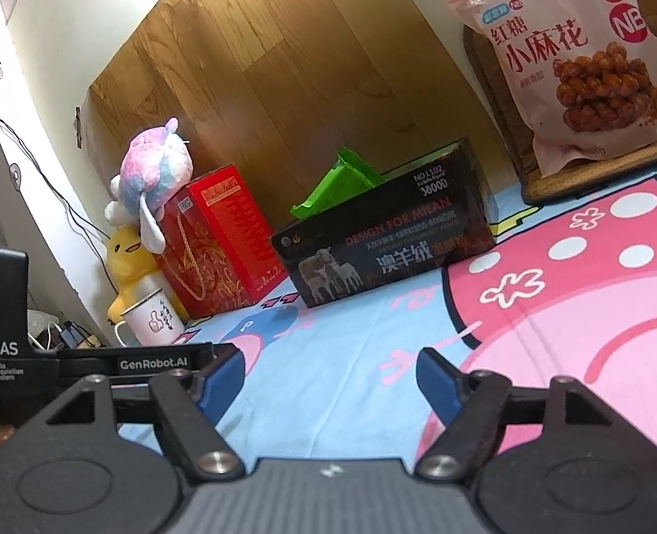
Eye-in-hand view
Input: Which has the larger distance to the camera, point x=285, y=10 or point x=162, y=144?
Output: point x=162, y=144
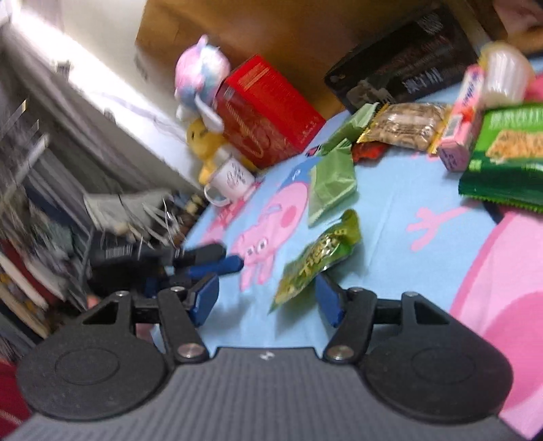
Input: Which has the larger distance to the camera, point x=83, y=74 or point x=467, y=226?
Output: point x=83, y=74
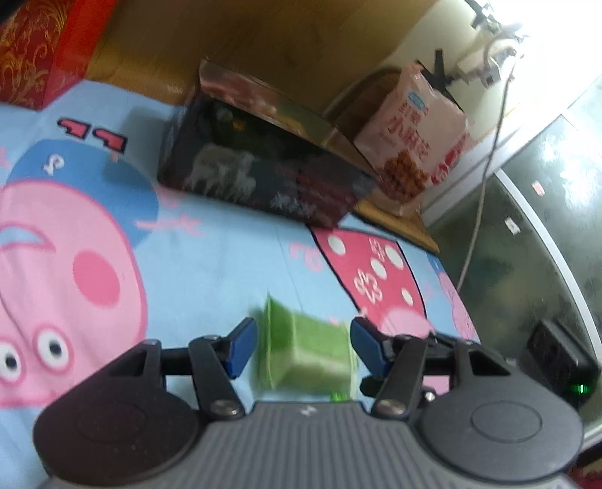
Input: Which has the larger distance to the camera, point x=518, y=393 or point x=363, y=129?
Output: point x=363, y=129
